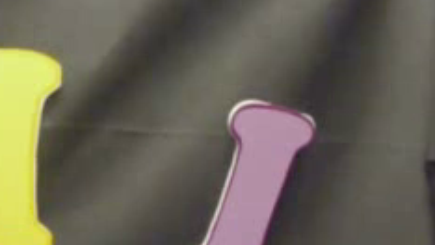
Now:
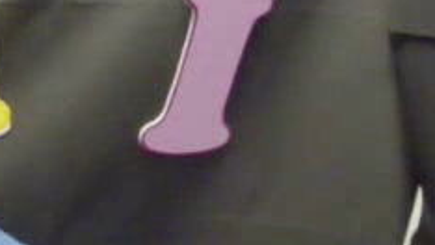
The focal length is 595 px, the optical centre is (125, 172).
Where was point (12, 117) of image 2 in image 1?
[53, 243]
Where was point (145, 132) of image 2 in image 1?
out of view
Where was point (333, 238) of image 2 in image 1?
out of view
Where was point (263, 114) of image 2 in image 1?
out of view
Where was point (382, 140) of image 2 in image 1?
out of view
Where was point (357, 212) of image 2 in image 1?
out of view
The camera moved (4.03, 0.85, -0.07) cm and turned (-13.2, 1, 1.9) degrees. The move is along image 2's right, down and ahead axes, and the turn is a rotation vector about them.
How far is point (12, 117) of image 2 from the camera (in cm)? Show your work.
Same point in image 1: (53, 243)
Lens distortion: too large to triangulate
Depth ≈ 73.9 cm
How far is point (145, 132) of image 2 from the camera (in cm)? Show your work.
Same point in image 1: out of view, so can't triangulate
Depth ≈ 77.2 cm
